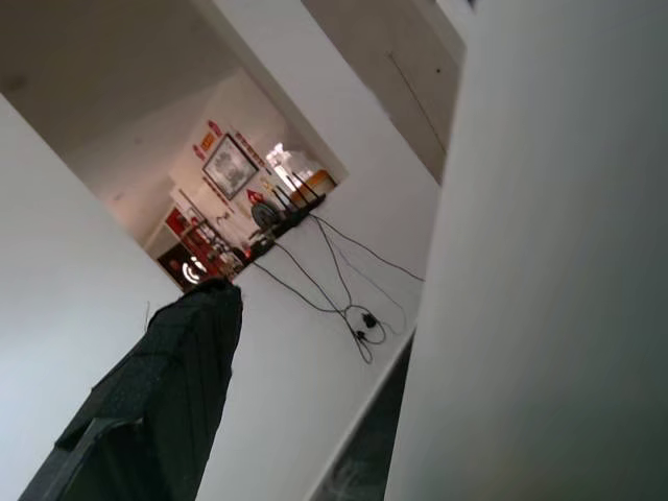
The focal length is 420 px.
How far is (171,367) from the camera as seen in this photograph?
0.069 metres

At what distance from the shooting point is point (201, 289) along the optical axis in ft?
0.316

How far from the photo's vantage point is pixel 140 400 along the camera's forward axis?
0.063m
